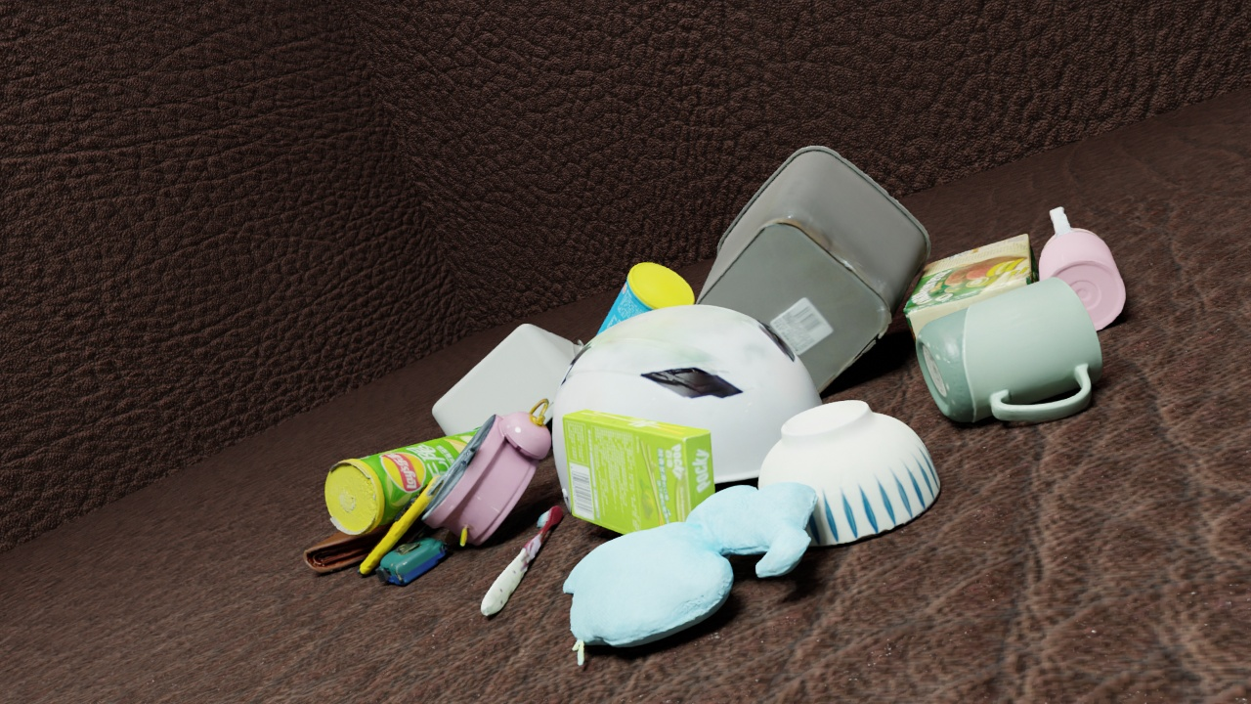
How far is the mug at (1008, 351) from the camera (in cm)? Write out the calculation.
Opposite edges: (915, 349), (1100, 349)
Physical size across the view: about 13.5 cm
Size in the image = 1100 - 915 = 185 px
Focal length: about 900 px
Depth = focal length * physical size / size in the image = 900 * 13.5 / 185 = 65.7 cm
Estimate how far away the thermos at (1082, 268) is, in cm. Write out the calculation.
Opposite edges: (1056, 208), (1101, 329)
Physical size across the view: about 12.3 cm
Size in the image = sqrt((1101 - 1056)^2 + (329 - 208)^2) = 129 px
Depth = focal length * physical size / size in the image = 900 * 12.3 / 129 = 85.8 cm
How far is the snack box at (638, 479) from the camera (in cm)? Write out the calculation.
Opposite edges: (566, 474), (714, 474)
Physical size across the view: about 10.8 cm
Size in the image = 714 - 566 = 148 px
Depth = focal length * physical size / size in the image = 900 * 10.8 / 148 = 65.7 cm
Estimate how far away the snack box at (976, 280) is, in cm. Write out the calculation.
Opposite edges: (903, 310), (1031, 249)
Physical size across the view: about 14.4 cm
Size in the image = sqrt((1031 - 903)^2 + (310 - 249)^2) = 142 px
Depth = focal length * physical size / size in the image = 900 * 14.4 / 142 = 91.3 cm
